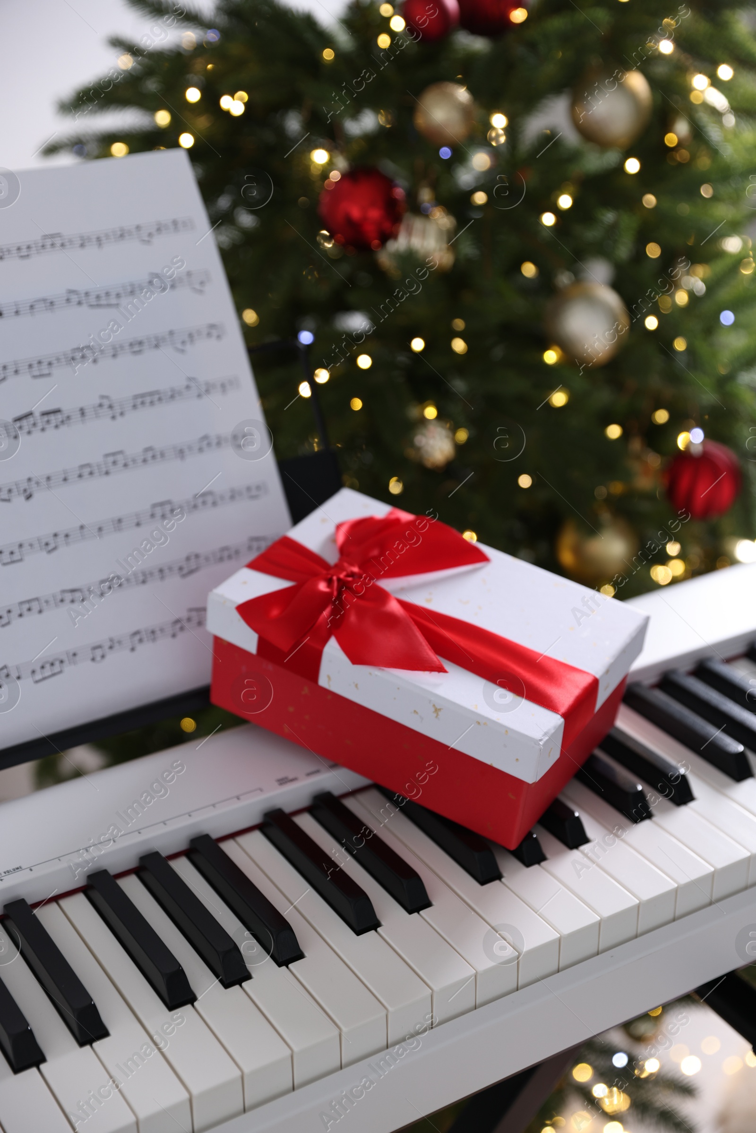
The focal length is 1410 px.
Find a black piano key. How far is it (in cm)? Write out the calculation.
Location: (140, 939)
Opposite edges: (91, 873), (186, 1004)
Size in pixels = √((186 - 91)² + (1004 - 873)²) = 162 px
Physical size ≈ 6.4 cm
Depth = focal length × physical size / size in pixels = 1410 × 6.4 / 162 = 55.7 cm
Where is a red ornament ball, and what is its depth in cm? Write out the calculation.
Location: (362, 208)
Opposite edges: (320, 213), (405, 203)
Size in pixels = √((405 - 320)² + (213 - 203)²) = 86 px
Physical size ≈ 5.5 cm
Depth = focal length × physical size / size in pixels = 1410 × 5.5 / 86 = 90.2 cm
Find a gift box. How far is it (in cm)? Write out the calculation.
Location: (422, 662)
Opposite edges: (211, 594), (612, 723)
Size in pixels = √((612 - 211)² + (723 - 594)²) = 421 px
Physical size ≈ 18.4 cm
Depth = focal length × physical size / size in pixels = 1410 × 18.4 / 421 = 61.6 cm
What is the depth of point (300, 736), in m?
0.643
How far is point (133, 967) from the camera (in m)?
0.558
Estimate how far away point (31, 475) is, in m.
0.625
